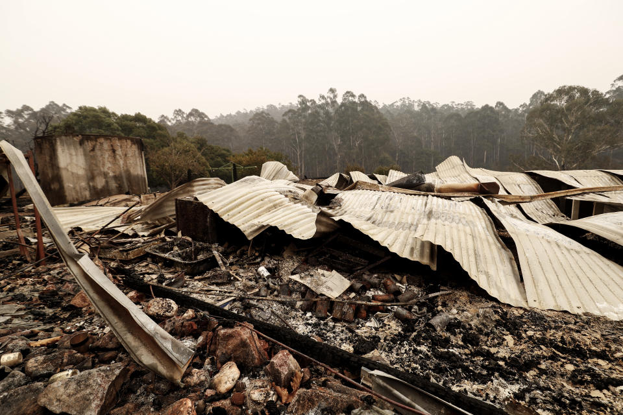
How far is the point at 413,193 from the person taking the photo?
4641mm

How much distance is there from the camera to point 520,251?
2.56 m

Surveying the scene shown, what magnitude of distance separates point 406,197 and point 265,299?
2.87 metres

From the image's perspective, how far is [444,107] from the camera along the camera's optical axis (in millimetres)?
71500

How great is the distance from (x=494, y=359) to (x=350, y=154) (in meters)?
41.1

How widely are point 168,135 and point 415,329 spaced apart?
2845 cm

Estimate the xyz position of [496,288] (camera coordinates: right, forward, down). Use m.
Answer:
(1.68, 2.32, 0.73)

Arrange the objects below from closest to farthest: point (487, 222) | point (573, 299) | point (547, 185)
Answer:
point (573, 299), point (487, 222), point (547, 185)

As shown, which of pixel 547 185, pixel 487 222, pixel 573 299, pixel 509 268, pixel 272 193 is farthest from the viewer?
pixel 547 185

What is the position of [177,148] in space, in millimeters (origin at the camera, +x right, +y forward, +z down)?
(-11235, 21406, -4978)

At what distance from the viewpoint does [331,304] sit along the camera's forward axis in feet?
8.52

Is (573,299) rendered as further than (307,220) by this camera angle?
No

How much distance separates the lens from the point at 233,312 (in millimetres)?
2293

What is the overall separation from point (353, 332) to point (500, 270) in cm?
159

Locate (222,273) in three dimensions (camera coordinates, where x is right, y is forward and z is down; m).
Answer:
(-1.10, 3.18, 0.82)

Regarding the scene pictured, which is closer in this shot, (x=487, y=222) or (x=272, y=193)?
(x=487, y=222)

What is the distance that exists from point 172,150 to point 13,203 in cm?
1825

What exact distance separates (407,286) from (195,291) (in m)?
2.36

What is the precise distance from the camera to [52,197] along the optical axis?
29.1 ft

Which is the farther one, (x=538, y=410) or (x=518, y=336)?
(x=518, y=336)

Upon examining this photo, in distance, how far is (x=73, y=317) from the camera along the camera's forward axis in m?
2.30

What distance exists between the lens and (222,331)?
1.87 metres

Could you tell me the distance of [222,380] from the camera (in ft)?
5.23
